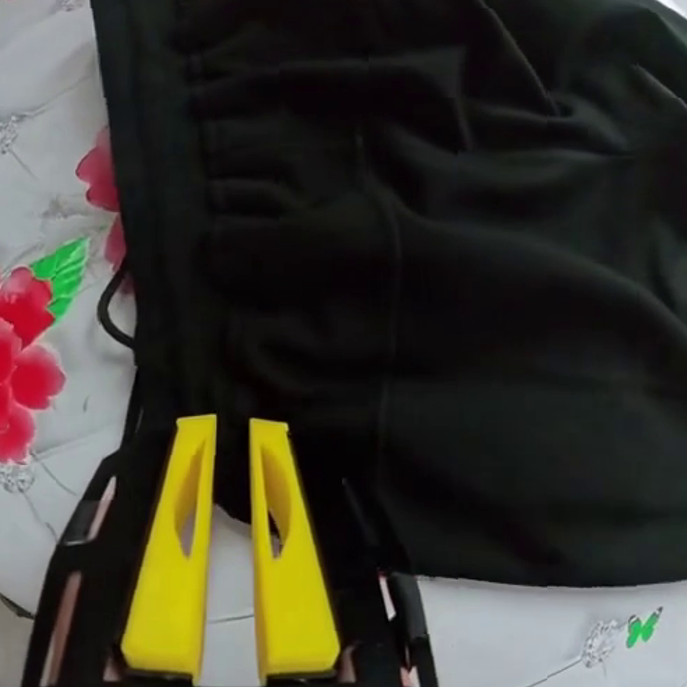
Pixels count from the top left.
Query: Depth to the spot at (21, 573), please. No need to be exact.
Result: 6 inches
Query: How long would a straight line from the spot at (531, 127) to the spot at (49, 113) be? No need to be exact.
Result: 12 inches
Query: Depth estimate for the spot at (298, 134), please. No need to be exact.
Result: 8 inches
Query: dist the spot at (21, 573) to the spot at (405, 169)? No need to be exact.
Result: 13 inches
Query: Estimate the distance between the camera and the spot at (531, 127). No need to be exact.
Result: 8 inches
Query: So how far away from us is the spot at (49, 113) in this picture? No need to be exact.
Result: 8 inches
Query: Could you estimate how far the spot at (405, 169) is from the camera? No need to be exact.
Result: 8 inches
